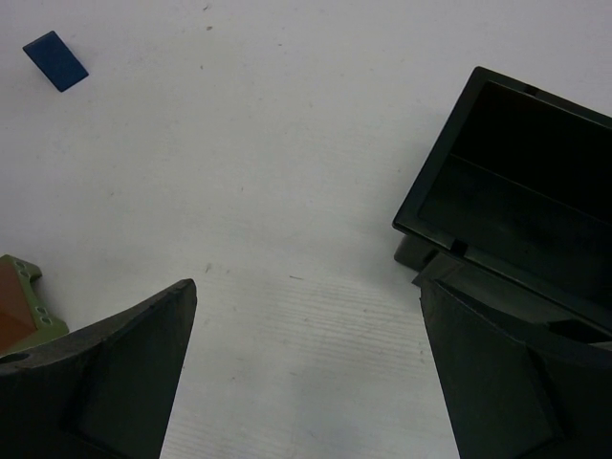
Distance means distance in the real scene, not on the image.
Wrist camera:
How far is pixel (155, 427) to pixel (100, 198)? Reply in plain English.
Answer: Taking depth into account, pixel (155, 427) and pixel (100, 198) are 23 cm apart.
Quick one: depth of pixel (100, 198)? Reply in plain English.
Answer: As far as I can tell, pixel (100, 198) is 29 cm from the camera.
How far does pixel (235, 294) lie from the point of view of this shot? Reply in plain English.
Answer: The z-distance from the camera to pixel (235, 294) is 25 cm.
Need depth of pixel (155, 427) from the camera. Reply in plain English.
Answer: Pixel (155, 427) appears at a camera distance of 11 cm.
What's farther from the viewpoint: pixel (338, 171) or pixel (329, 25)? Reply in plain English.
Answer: Checking pixel (338, 171) against pixel (329, 25), the farther from the camera turns out to be pixel (329, 25).
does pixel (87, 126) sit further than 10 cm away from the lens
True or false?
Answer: True
